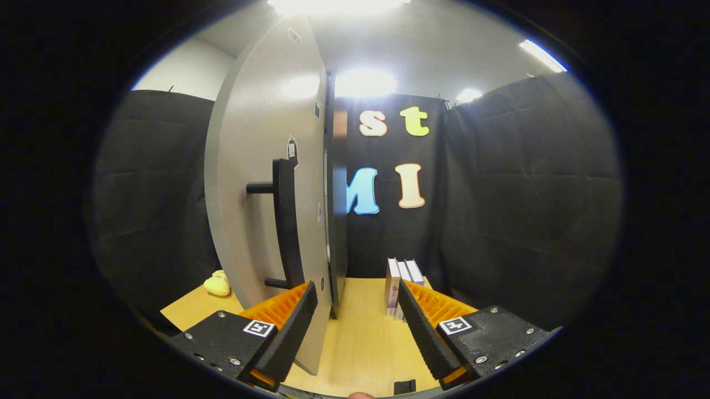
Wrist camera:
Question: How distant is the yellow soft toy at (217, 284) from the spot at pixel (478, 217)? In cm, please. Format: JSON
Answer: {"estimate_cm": 134.2}

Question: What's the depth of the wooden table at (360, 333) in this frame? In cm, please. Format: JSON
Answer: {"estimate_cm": 47.7}

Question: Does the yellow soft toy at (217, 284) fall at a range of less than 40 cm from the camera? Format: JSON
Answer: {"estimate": false}

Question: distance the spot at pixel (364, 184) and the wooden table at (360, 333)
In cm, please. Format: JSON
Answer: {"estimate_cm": 91.7}

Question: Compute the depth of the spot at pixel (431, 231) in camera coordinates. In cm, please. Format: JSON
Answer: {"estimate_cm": 111.6}

